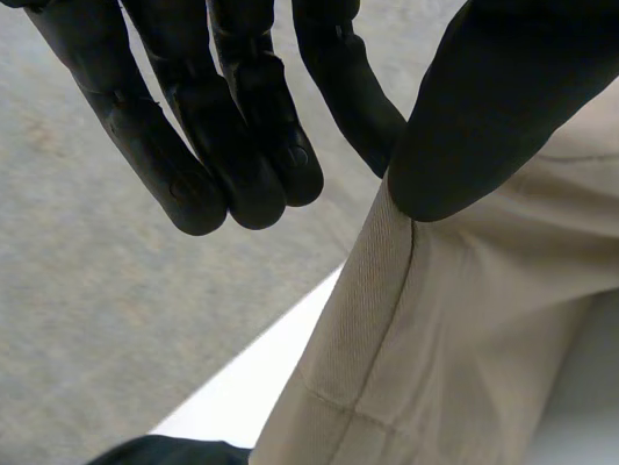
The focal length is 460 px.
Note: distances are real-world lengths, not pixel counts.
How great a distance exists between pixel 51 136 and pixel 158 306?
268 millimetres

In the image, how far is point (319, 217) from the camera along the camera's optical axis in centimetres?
72.5

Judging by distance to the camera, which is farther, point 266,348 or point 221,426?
point 266,348

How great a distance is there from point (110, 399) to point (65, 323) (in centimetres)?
12.6

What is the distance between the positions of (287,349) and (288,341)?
0.064 feet

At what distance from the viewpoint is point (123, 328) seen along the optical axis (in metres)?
0.64

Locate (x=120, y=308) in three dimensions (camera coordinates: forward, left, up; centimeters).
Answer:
(63.4, 26.5, -10.7)

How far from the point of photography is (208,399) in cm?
62.6

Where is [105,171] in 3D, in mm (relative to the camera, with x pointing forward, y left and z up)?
(616, 277, 83)

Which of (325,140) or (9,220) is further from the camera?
(325,140)

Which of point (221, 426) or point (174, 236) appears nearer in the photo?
point (221, 426)

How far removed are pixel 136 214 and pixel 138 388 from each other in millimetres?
251

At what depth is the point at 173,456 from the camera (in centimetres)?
41.8

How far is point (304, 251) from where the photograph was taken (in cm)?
72.0

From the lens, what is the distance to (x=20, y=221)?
0.59 meters

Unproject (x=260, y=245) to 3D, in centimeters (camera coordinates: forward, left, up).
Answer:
(69.6, 7.4, -2.0)

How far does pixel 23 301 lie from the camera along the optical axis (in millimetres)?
594

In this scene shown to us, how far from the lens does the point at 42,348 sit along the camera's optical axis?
0.61m

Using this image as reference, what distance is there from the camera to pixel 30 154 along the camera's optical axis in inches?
23.03

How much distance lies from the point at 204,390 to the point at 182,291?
0.15 metres

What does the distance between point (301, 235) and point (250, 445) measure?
0.33 meters
